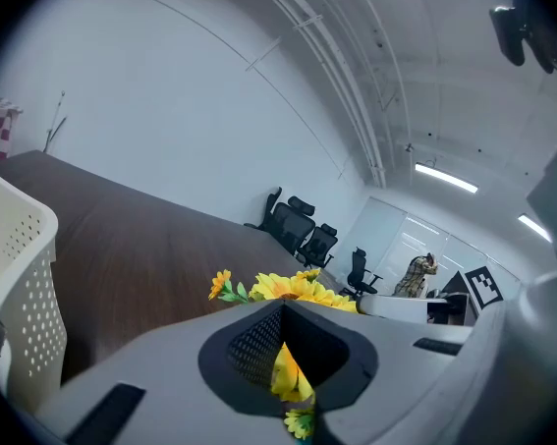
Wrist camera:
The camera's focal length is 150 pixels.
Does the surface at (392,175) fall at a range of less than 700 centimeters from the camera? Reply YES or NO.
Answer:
YES.
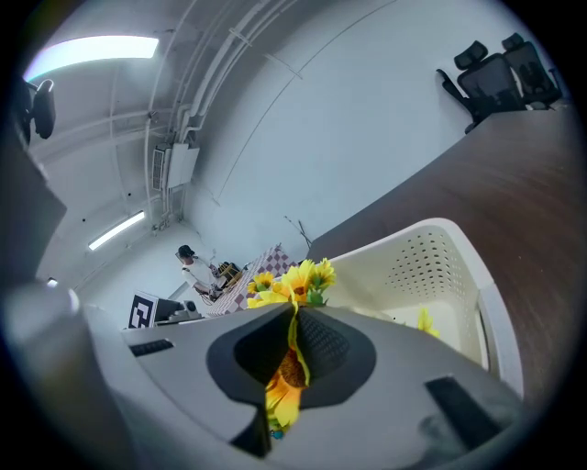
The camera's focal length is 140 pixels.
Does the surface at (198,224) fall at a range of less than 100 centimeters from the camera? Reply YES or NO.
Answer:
NO.
